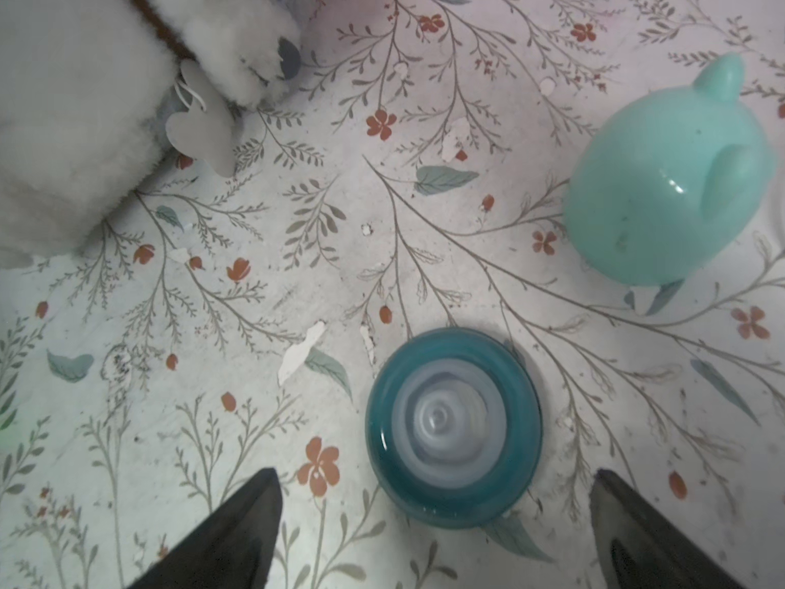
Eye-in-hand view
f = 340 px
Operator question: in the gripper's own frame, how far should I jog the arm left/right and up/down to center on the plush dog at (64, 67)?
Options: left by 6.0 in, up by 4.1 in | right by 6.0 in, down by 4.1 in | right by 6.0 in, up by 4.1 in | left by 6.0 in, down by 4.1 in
left by 6.0 in, up by 4.1 in
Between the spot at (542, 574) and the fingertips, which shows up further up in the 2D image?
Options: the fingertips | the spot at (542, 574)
the fingertips
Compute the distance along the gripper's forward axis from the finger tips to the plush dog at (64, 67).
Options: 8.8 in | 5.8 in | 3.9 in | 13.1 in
3.9 in
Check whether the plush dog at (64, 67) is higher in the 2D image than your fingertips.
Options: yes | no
yes
